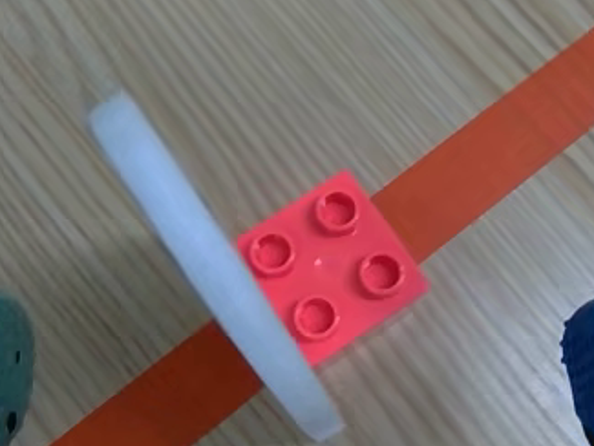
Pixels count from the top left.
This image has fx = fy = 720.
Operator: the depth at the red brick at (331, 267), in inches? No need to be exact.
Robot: 6 in
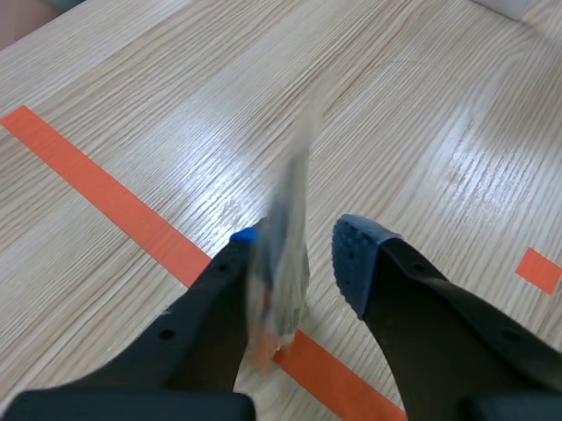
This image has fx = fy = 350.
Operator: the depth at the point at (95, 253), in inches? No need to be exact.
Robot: 8 in
